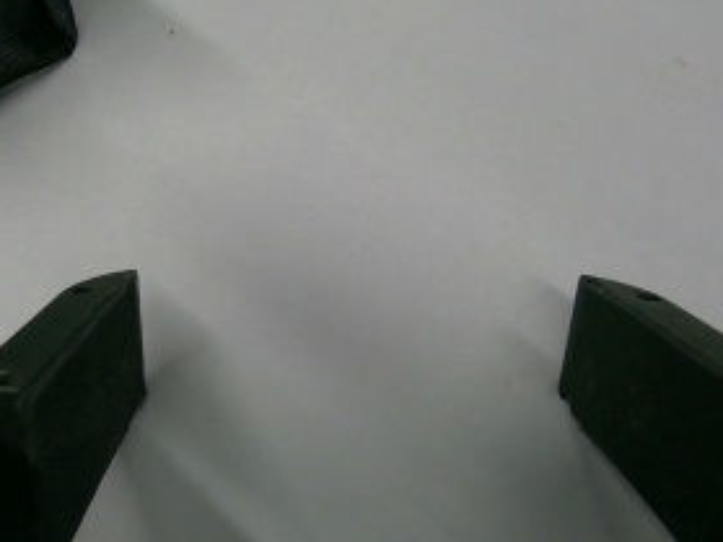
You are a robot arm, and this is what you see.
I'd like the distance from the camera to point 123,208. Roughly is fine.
12 cm.
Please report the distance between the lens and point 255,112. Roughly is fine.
13 cm.
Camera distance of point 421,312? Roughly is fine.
11 cm.
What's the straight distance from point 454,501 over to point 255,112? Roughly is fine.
9 cm.
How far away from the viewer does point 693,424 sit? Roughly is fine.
7 cm.
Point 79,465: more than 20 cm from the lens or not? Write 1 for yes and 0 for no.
0
